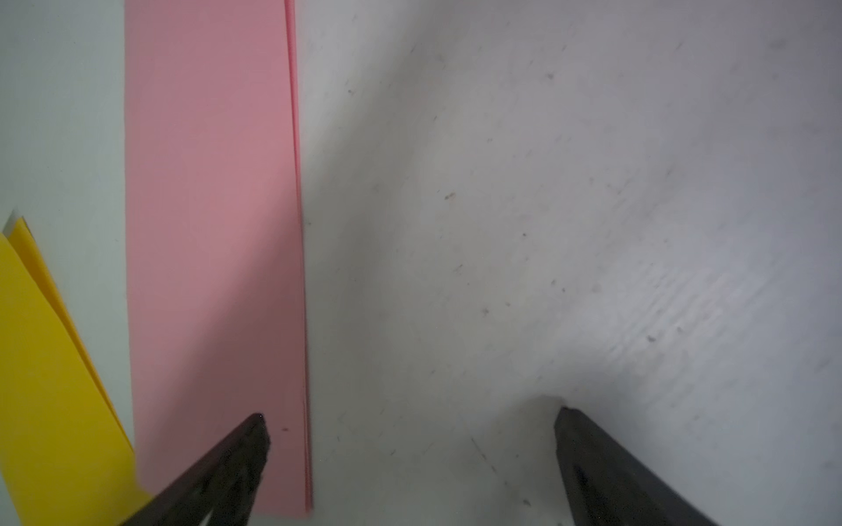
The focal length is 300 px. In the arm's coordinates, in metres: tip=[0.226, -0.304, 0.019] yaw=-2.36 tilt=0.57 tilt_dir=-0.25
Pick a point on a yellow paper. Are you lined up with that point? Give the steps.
Yellow paper: pixel (66, 448)
Where the gripper would land: (425, 412)
Offset right in the picture ≈ -0.177 m
Offset up in the picture ≈ -0.035 m
Picture right, in the arm's axes = (cos(yaw), sin(yaw)) = (cos(-2.36), sin(-2.36)) = (-0.710, -0.704)
Picture up, in the arm's axes = (-sin(yaw), cos(yaw)) = (0.704, -0.710)
Move = offset right × picture right + offset up × picture up = -0.177 × (-0.710, -0.704) + (-0.035) × (0.704, -0.710) = (0.101, 0.149) m
New position = tip + move = (0.226, -0.304) + (0.101, 0.149) = (0.327, -0.155) m
Distance to move = √(0.101² + 0.149²) = 0.180 m
Lined up (within 0.02 m)? 0.180 ≥ 0.02, so no
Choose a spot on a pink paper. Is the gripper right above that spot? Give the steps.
Pink paper: pixel (214, 250)
Where the gripper would land: (425, 412)
Offset right in the picture ≈ -0.102 m
Offset up in the picture ≈ 0.055 m
Picture right, in the arm's axes = (cos(yaw), sin(yaw)) = (cos(-2.36), sin(-2.36)) = (-0.710, -0.704)
Picture up, in the arm's axes = (-sin(yaw), cos(yaw)) = (0.704, -0.710)
Move = offset right × picture right + offset up × picture up = -0.102 × (-0.710, -0.704) + 0.055 × (0.704, -0.710) = (0.111, 0.033) m
New position = tip + move = (0.226, -0.304) + (0.111, 0.033) = (0.337, -0.271) m
Distance to move = √(0.111² + 0.033²) = 0.116 m
Lined up (within 0.02 m)? 0.116 ≥ 0.02, so no
